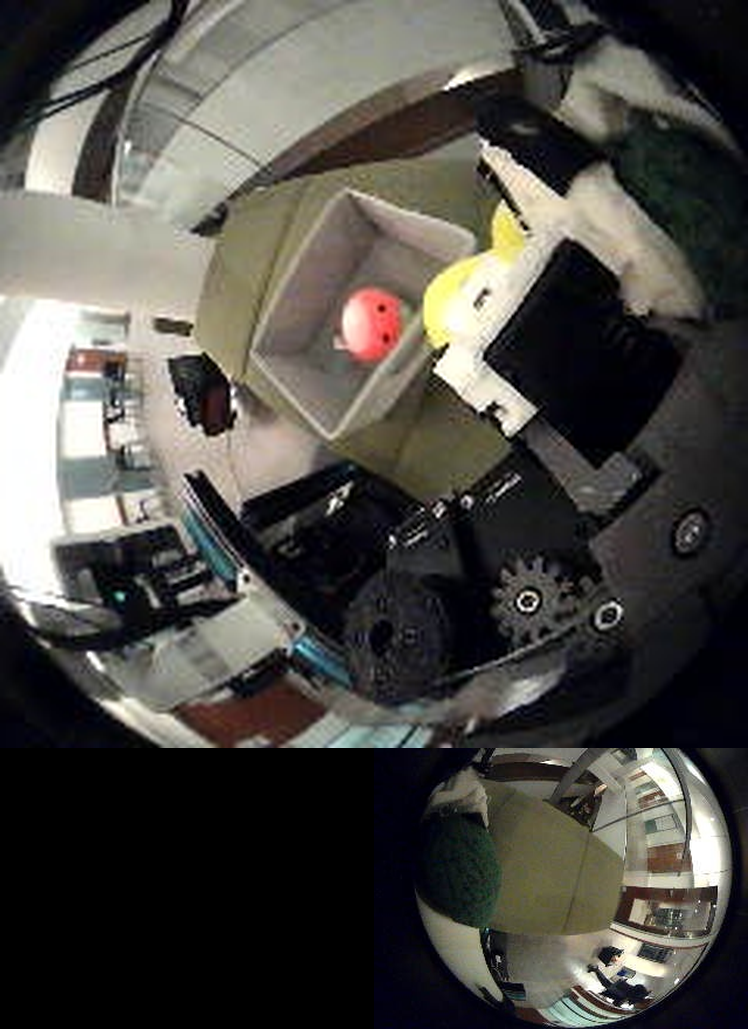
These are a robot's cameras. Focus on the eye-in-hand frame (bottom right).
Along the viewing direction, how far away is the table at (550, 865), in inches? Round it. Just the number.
17
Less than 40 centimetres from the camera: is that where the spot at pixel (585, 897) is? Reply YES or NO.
NO
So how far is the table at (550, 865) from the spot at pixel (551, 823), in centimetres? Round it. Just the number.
23
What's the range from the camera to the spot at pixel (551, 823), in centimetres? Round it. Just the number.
45
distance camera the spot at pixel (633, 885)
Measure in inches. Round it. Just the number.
62
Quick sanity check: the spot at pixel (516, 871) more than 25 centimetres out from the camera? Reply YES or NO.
YES
